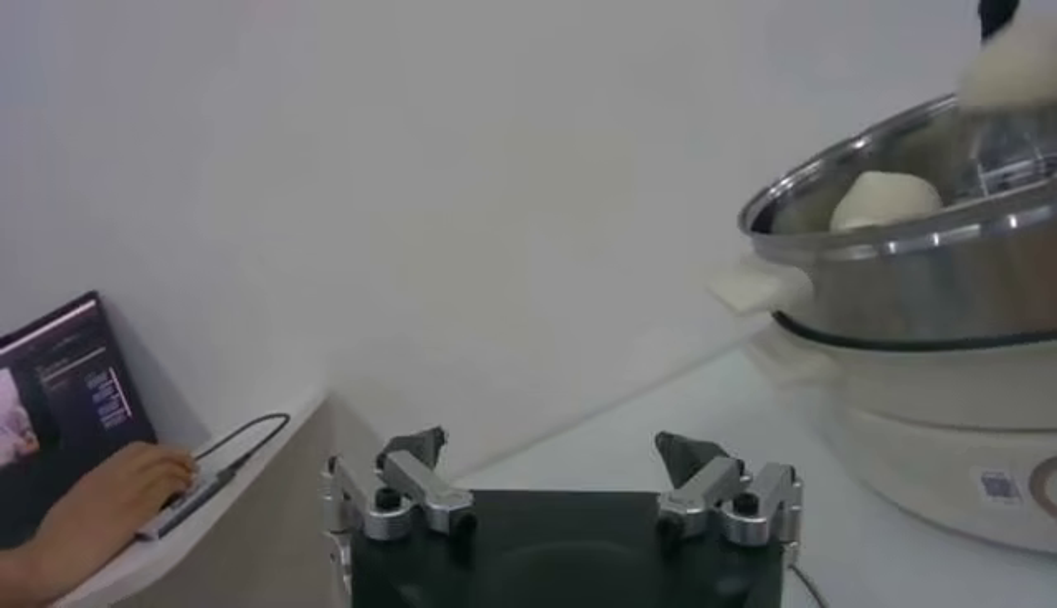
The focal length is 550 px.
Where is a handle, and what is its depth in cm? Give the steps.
Pixel: (762, 286)
Opposite edges: (717, 297), (800, 269)
Span in the image = √((800 − 717)² + (297 − 269)²) = 88 px
Real span ≈ 5.5 cm
Distance from the camera = focal length × real span / span in the image = 550 × 5.5 / 88 = 34.4 cm
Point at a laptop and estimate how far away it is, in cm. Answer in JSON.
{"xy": [71, 408], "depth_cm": 70.6}
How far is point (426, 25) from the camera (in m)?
0.624
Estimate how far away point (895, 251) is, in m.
0.282
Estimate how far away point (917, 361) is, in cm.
29.7
